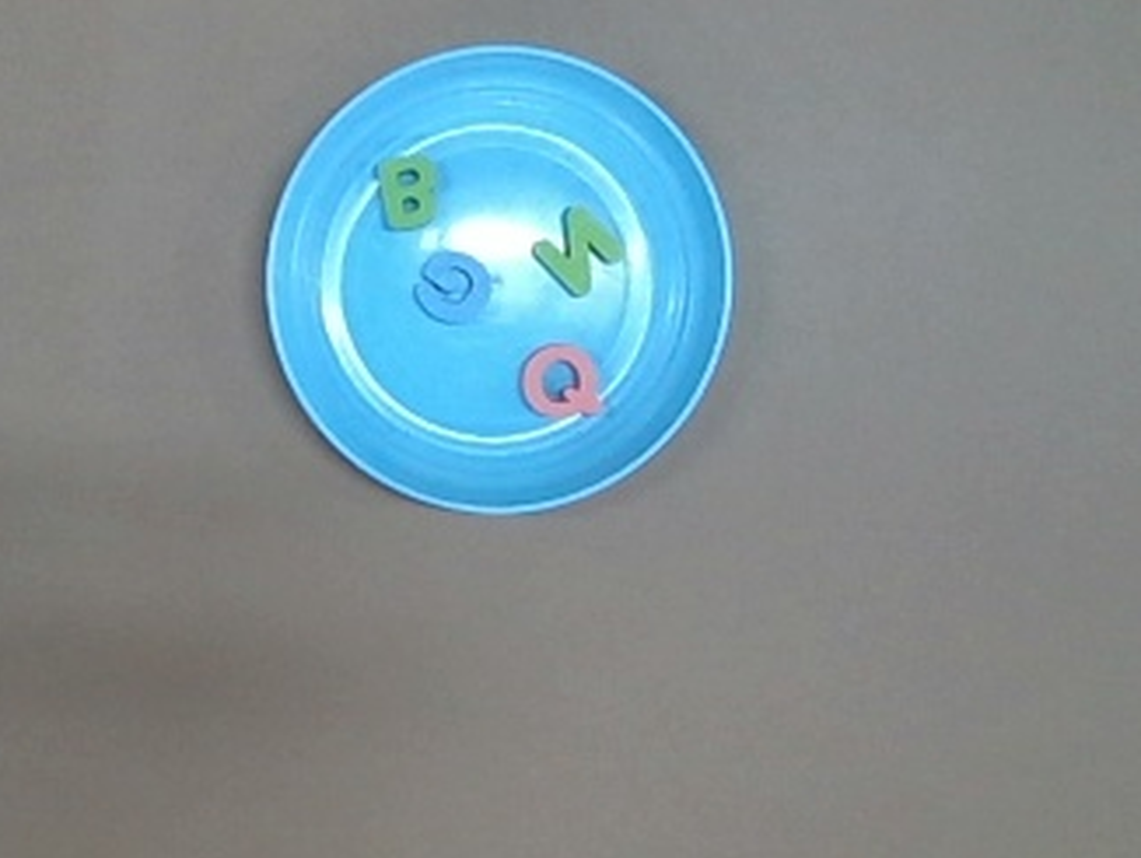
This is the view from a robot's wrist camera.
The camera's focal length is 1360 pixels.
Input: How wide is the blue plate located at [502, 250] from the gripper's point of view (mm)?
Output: About 198 millimeters across.
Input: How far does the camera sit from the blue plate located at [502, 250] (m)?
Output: Roughly 0.590 meters.
